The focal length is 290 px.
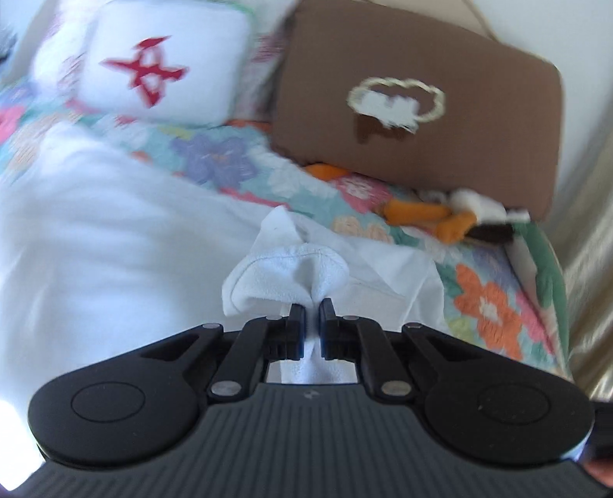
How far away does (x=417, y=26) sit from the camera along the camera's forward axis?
0.376 m

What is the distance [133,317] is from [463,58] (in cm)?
61.7

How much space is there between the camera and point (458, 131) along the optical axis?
426 mm

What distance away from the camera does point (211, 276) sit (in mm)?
286

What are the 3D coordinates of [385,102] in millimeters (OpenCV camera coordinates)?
(128, -237, 414)

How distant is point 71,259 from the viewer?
0.234 m

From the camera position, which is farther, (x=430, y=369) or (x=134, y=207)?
(x=134, y=207)

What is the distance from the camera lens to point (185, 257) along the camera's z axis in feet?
0.953

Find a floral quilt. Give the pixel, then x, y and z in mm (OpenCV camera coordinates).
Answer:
(488,300), at (320, 95, 432)

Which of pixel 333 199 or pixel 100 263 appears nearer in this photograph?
pixel 100 263

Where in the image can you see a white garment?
(112, 245)

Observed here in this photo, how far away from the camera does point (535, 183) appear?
0.468 m

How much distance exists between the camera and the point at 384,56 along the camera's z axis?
0.389 meters

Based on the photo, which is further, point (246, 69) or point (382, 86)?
point (246, 69)

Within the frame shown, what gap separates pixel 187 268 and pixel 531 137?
0.641m

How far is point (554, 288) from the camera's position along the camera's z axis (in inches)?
16.34

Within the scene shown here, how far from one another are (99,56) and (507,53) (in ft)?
2.617

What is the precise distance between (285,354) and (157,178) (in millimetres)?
337

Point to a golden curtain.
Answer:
(593, 269)

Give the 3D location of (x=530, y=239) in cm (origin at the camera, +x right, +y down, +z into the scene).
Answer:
(48.9, -1.5, 49.2)
